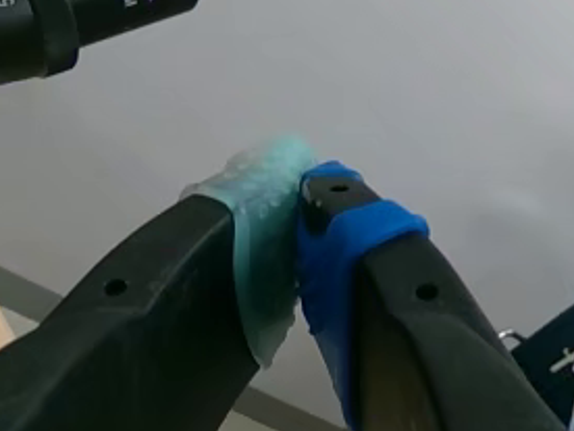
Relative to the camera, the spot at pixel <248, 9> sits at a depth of 108.9 cm.
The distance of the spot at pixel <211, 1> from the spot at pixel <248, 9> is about 5.1 cm.
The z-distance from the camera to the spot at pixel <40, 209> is 136.9 cm.
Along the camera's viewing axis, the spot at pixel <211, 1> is 108.9 cm out.
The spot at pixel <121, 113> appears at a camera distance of 122.6 cm.
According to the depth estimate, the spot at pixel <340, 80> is 114.2 cm from the camera.
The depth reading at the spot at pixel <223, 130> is 122.5 cm.
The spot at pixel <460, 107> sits 114.7 cm from the camera.
